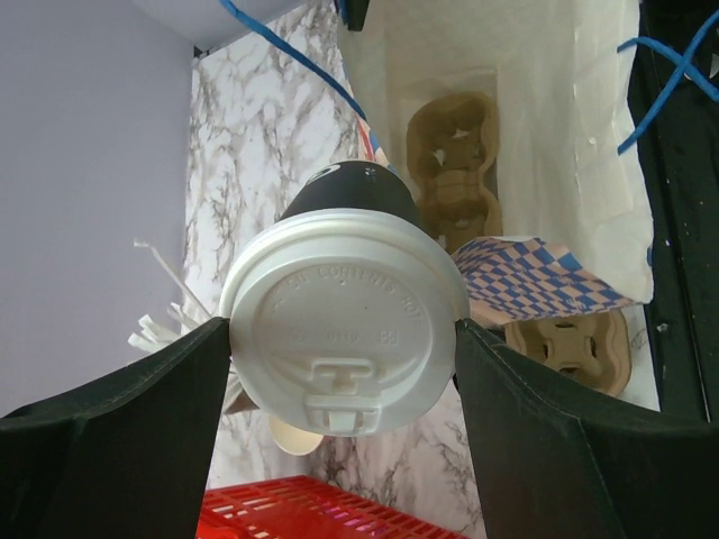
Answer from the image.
Along the viewing direction, how far away is the point at (620,384)?
384 mm
Along the viewing direction, how far away is the point at (292,355)?
153 mm
Along the viewing direction, how far away is the point at (171,381)?
98 mm
Along the viewing direction, how far away is the point at (157,284)?
768 mm
Along the viewing direction, how far away is the point at (281,76)?
755 mm
Along the viewing direction, how far away is the point at (321,46)?
716 mm
